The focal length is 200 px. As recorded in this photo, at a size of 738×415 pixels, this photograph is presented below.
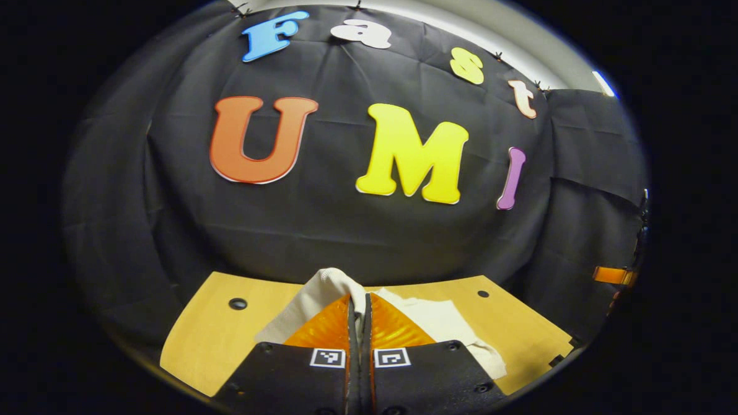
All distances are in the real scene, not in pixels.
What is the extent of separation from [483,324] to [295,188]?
2.273 ft

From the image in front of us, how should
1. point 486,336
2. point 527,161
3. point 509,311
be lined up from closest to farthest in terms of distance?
point 486,336 < point 509,311 < point 527,161

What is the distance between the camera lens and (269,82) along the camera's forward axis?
411 millimetres

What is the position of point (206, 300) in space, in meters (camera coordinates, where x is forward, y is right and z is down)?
(0.332, -0.425, 0.273)

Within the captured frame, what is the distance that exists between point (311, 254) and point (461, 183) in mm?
530

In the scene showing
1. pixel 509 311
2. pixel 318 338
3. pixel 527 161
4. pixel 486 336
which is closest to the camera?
pixel 318 338

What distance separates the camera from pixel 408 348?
2.38 inches

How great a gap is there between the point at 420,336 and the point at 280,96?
2.021 feet

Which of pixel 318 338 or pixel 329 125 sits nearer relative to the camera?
pixel 318 338

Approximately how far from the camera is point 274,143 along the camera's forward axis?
46.0 centimetres

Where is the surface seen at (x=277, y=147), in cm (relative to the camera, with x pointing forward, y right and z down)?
(46.3, -24.0, -18.3)

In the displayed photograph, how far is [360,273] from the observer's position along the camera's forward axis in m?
0.595

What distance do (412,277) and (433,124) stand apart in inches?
22.81

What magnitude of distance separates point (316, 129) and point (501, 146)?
2.177 ft

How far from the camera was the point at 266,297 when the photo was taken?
0.441 metres

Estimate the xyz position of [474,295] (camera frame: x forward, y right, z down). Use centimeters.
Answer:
(56.9, 37.8, 35.1)

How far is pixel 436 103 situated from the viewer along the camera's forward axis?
0.522 m

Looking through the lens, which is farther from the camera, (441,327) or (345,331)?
(441,327)

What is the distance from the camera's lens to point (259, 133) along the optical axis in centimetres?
44.3

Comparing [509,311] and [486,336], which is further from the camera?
[509,311]

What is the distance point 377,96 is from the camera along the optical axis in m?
0.483

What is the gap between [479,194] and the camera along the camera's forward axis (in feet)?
2.038

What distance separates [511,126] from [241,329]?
1159 millimetres
